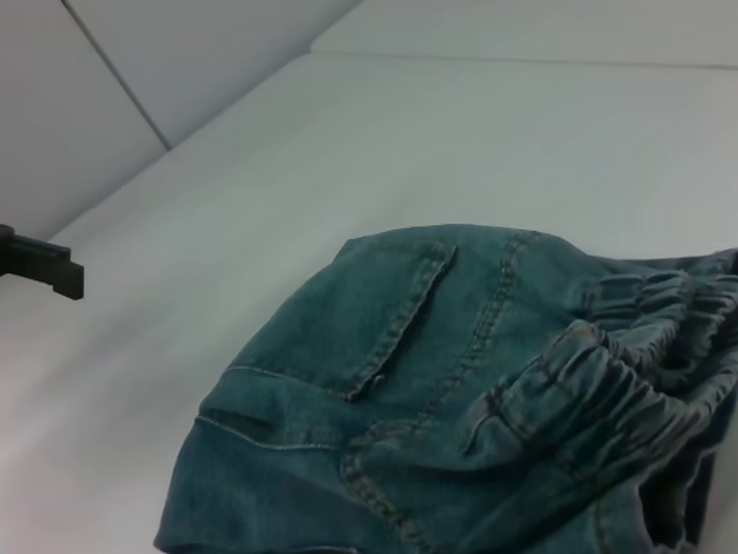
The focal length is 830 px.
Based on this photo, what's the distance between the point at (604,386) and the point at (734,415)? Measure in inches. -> Approx. 3.7 in
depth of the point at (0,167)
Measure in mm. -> Approx. 874 mm
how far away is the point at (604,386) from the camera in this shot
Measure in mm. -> Approx. 281 mm
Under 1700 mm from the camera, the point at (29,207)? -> Yes
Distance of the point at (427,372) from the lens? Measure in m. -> Approx. 0.412 m
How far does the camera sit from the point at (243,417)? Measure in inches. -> Approx. 16.2 in
